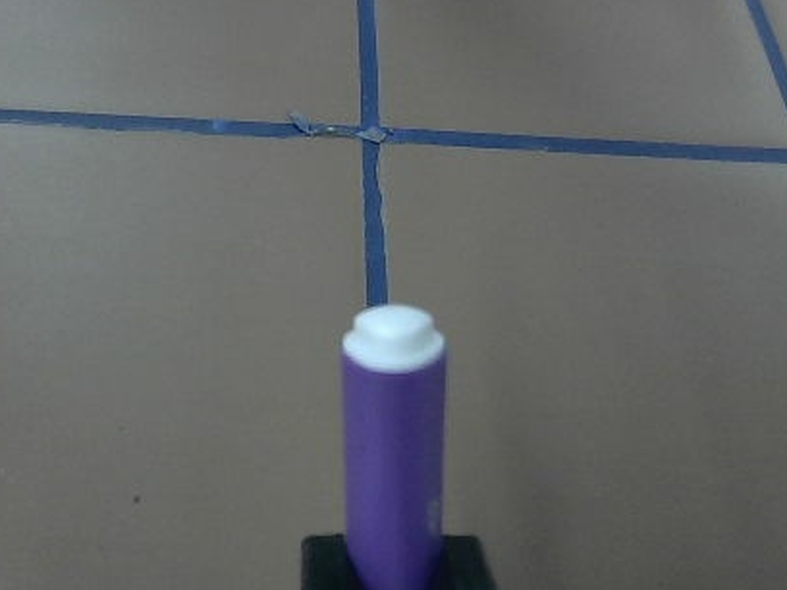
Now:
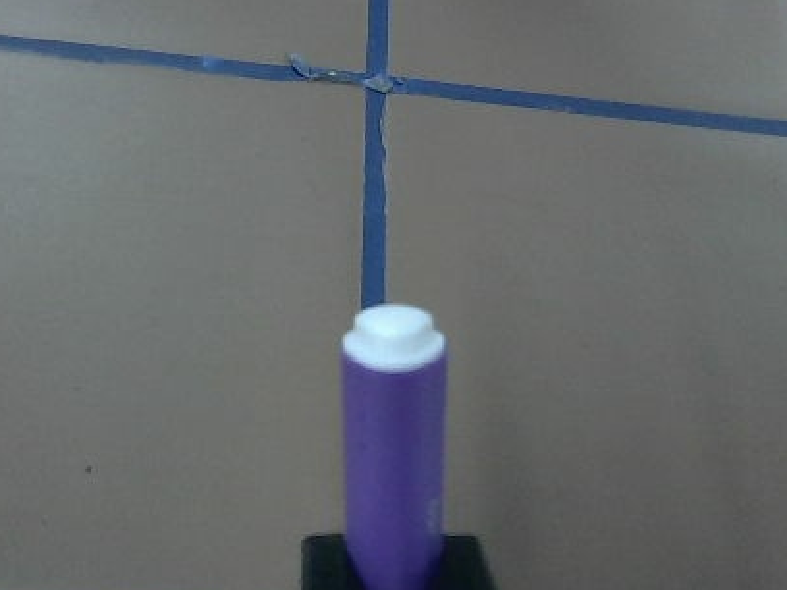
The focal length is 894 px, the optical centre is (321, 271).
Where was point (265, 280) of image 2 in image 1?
[282, 321]
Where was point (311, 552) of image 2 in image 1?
on the gripper
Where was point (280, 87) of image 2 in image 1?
[285, 143]
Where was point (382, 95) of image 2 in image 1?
[377, 145]
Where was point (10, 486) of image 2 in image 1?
[69, 518]
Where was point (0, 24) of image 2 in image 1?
[30, 100]
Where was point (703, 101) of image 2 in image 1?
[669, 132]
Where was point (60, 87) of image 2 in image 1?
[87, 155]
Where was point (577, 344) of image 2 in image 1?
[565, 362]
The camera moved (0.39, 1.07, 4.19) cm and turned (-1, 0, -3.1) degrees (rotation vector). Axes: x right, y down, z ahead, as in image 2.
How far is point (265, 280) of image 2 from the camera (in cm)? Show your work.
Match in image 1: (282, 321)
Lens distortion: small
Without the rotation = (282, 321) rotated by (1, 0, 3.1) degrees = (280, 303)
Disparity in y = 303 - 280 = 23 px
Pixels from centre = 303 - 271 = 32 px
Depth = (focal length * move down - pixels from centre * move ahead) / disparity = (894 * 1.07 - 32 * 4.19) / 23 = (956.58 - 134.08) / 23 = 822.5 / 23 = 35.8 cm
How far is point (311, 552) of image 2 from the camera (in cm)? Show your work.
Match in image 1: it moves with the camera, so can't triangulate
Depth by eye ≈ 14.4 cm
